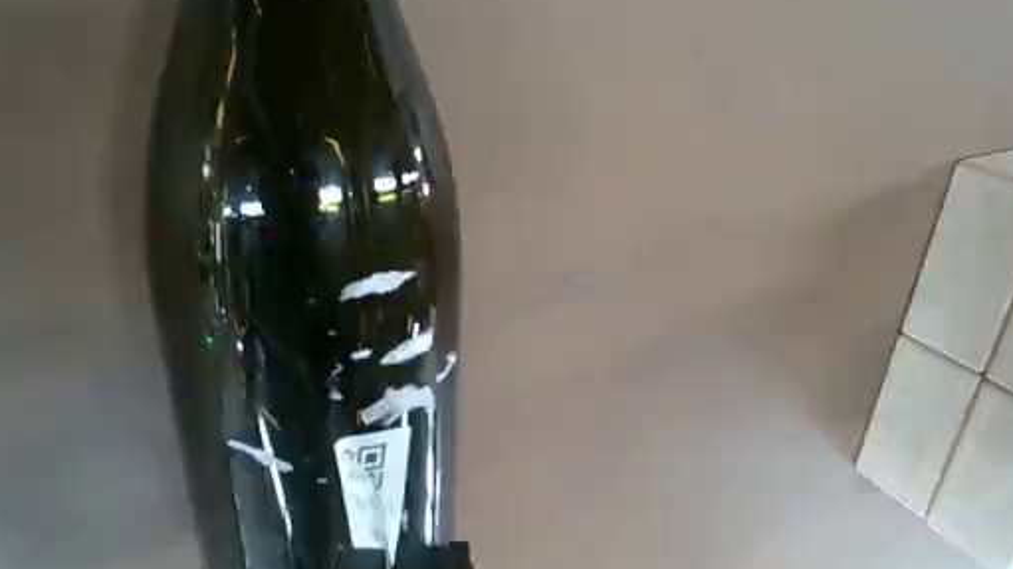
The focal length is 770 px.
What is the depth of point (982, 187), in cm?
36.4
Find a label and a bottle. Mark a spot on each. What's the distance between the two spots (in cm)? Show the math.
Label: pixel (371, 458), depth ≈ 20.1 cm
Bottle: pixel (302, 207), depth ≈ 17.2 cm
Gap in the image plane ≈ 6.2 cm
Depth gap = 20.1 - 17.2 = 2.9 cm
Distance = sqrt(gap in the image plane^2 + depth gap^2) = sqrt(6.2^2 + 2.9^2) = 6.8 cm
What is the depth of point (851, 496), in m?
0.49
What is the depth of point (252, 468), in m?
0.20
